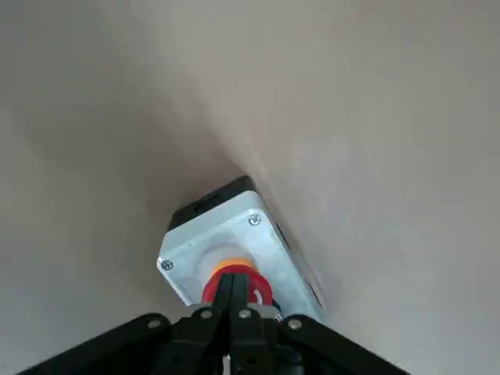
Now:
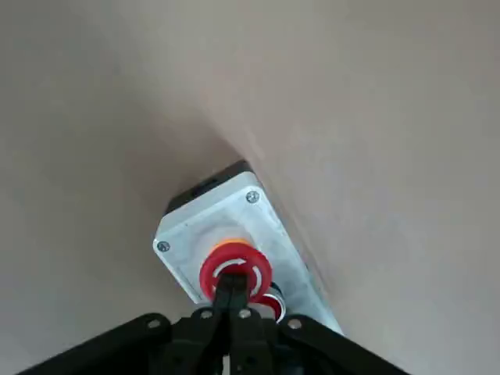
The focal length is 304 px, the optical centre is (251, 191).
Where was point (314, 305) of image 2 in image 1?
hidden
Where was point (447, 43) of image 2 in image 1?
[452, 62]
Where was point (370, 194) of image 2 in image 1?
[371, 208]
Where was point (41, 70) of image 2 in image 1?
[48, 85]
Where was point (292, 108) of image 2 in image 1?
[296, 125]
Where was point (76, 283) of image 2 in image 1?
[80, 289]
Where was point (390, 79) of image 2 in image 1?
[394, 97]
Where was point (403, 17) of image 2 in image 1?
[409, 36]
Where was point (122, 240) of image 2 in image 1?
[126, 249]
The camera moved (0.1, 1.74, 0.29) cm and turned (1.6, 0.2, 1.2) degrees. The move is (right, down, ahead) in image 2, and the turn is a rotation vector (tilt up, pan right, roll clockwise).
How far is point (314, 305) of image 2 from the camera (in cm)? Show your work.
Same point in image 1: hidden, so can't triangulate
Estimated depth ≈ 19.3 cm
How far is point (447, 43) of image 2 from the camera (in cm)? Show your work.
Same point in image 1: (452, 62)
Lens distortion: small
With the camera's turn undone = (452, 62) rotated by (-1.6, -0.2, -1.2) degrees = (446, 68)
Shift in y = 68 - 43 = 25 px
Pixels from centre = 68 - 191 = -123 px
Depth = (focal length · move down - pixels from centre · move ahead) / shift = (304 · 1.74 - (-123) · 0.29) / 25 = (528.96 - (-35.67)) / 25 = 564.63 / 25 = 22.6 cm
